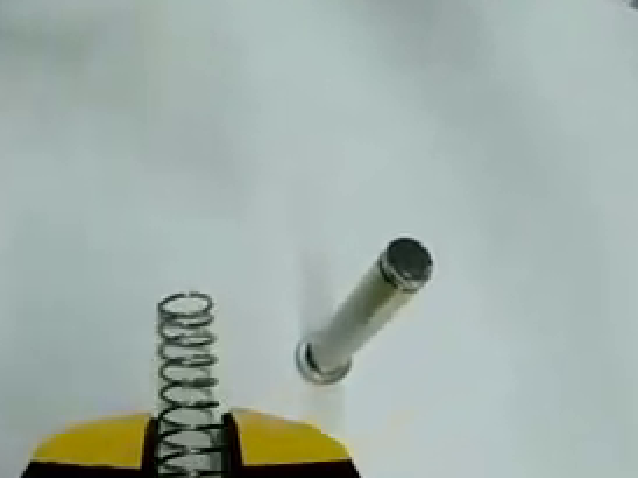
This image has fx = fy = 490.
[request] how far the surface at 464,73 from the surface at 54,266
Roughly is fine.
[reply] Approx. 0.23 m.
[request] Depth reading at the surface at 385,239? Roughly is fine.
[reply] Approx. 0.18 m.
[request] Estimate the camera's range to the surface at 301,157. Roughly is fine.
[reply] Approx. 0.19 m.
